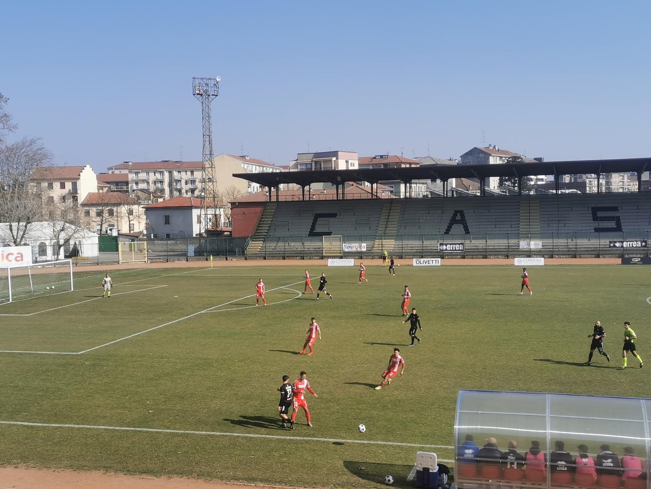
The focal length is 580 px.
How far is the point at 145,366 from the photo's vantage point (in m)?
22.8

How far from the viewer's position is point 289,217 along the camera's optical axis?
76955 mm

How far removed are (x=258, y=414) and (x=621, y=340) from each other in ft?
53.1

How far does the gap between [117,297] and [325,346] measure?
2273cm

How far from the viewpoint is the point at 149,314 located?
34.4m

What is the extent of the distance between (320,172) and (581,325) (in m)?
48.1

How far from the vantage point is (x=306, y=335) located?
27482 millimetres

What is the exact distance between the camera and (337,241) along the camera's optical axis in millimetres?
70127

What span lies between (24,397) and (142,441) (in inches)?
254

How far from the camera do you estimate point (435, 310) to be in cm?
3301

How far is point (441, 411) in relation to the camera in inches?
659

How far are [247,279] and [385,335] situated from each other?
27056 mm

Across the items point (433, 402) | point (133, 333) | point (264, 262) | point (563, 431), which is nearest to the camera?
point (563, 431)

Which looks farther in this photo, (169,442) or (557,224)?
(557,224)

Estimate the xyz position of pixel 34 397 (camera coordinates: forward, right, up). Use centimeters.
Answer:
(1929, -961, -506)

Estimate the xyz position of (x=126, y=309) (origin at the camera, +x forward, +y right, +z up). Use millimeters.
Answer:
(36424, -12371, -4051)

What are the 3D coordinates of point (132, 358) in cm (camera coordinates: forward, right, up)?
(2400, -792, -468)

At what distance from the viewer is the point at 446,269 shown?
56.0 meters

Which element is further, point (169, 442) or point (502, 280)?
point (502, 280)

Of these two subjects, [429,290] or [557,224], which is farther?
[557,224]

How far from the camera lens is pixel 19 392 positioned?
1993 cm

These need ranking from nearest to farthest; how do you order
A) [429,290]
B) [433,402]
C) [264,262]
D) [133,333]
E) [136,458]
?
[136,458]
[433,402]
[133,333]
[429,290]
[264,262]

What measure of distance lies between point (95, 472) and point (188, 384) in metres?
6.52
